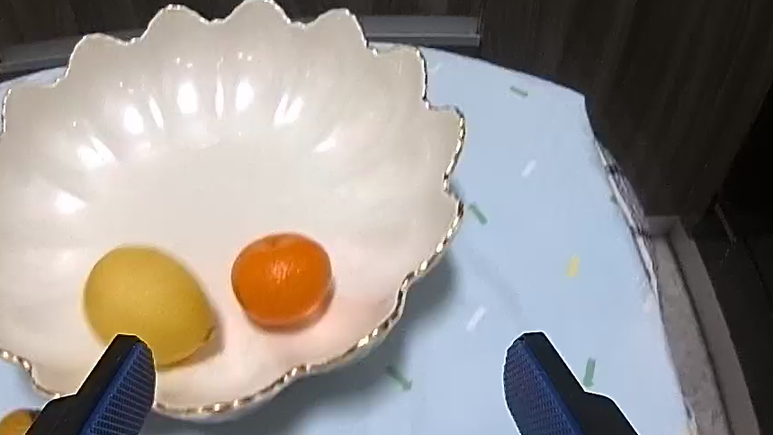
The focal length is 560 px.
Suppose the tangerine near column 283, row 284 got nudged directly away from the dimpled yellow lemon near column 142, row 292. Would it move to the left or right in the image?
=> right
Suppose the dimpled yellow lemon was accidentally set down in the tangerine near column 283, row 284's spot. To return it, should it go left or right in this view?
=> left
To group a napkin with the glossy white scalloped bowl near column 197, row 137, which side of the photo, left or right, should it be placed on?
=> left
